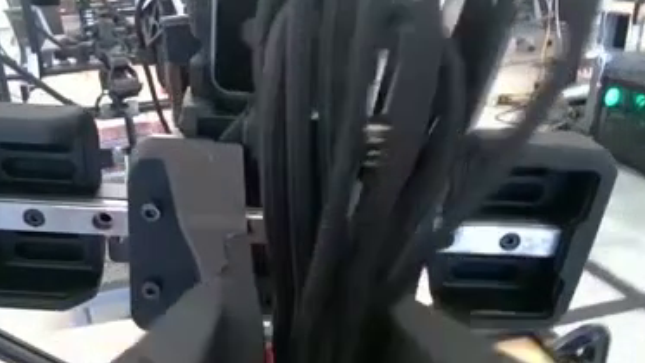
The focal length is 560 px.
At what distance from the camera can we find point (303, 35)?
0.293ft

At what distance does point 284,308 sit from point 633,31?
4.200 m

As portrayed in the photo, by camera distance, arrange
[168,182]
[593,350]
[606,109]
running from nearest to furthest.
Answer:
[168,182]
[593,350]
[606,109]

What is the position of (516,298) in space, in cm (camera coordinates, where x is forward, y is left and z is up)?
(19.2, -6.3, -3.9)

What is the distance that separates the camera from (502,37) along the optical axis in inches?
3.32

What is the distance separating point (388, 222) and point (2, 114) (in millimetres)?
117

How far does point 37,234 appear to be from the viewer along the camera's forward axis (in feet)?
0.544

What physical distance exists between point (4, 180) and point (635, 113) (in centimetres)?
361.4

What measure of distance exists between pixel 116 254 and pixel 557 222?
0.135 m

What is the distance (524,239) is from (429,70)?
0.112 m

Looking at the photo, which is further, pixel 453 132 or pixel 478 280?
pixel 478 280

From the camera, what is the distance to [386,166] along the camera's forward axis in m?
0.088

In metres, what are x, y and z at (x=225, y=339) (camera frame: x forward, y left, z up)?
(0.092, 0.016, -0.027)

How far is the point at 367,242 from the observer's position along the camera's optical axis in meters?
0.092

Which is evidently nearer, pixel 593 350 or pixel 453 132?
pixel 453 132

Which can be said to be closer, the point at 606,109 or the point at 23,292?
the point at 23,292

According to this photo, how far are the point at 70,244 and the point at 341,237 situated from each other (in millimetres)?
115

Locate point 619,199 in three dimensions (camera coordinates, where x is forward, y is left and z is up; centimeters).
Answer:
(303.1, -147.5, -9.8)

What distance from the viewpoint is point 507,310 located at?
18.8 cm

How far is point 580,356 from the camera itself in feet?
2.197

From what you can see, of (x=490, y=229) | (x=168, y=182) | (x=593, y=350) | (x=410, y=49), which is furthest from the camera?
(x=593, y=350)

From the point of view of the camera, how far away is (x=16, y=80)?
6.563 feet

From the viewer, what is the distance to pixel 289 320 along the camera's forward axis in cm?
9.8
